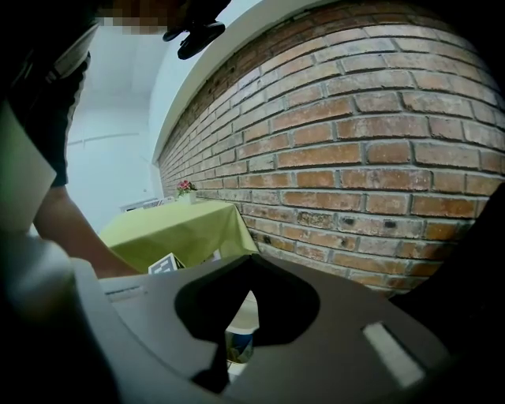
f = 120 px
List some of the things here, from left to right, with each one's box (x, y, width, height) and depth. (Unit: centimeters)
green tablecloth: [100, 200, 157, 73]; 33.8 cm
white framed card: [148, 253, 37, 22]; 19.1 cm
potted pink flower: [178, 180, 19, 24]; 63.5 cm

